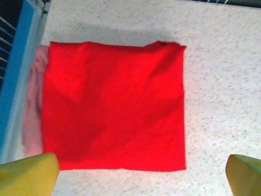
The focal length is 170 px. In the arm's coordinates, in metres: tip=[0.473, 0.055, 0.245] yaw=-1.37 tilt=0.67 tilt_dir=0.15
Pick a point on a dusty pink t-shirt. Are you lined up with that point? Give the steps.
Dusty pink t-shirt: pixel (32, 112)
Going straight down, the gripper lands at: (137, 145)
Offset right in the picture ≈ -0.176 m
Offset up in the picture ≈ 0.052 m
Picture right, in the arm's axes = (cos(yaw), sin(yaw)) = (cos(-1.37), sin(-1.37)) = (0.199, -0.980)
Picture up, in the arm's axes = (-sin(yaw), cos(yaw)) = (0.980, 0.199)
Move = offset right × picture right + offset up × picture up = -0.176 × (0.199, -0.980) + 0.052 × (0.980, 0.199) = (0.016, 0.183) m
New position = tip + move = (0.473, 0.055) + (0.016, 0.183) = (0.489, 0.238) m
Distance to move = √(0.016² + 0.183²) = 0.184 m
Lined up (within 0.02 m)? 0.184 ≥ 0.02, so no
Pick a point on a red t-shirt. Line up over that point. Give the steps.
Red t-shirt: pixel (114, 106)
Going straight down, the gripper lands at: (137, 145)
Offset right in the picture ≈ -0.036 m
Offset up in the picture ≈ 0.060 m
Picture right, in the arm's axes = (cos(yaw), sin(yaw)) = (cos(-1.37), sin(-1.37)) = (0.199, -0.980)
Picture up, in the arm's axes = (-sin(yaw), cos(yaw)) = (0.980, 0.199)
Move = offset right × picture right + offset up × picture up = -0.036 × (0.199, -0.980) + 0.060 × (0.980, 0.199) = (0.052, 0.047) m
New position = tip + move = (0.473, 0.055) + (0.052, 0.047) = (0.525, 0.102) m
Distance to move = √(0.052² + 0.047²) = 0.070 m
Lined up before moving (within 0.02 m)? 0.070 ≥ 0.02, so no
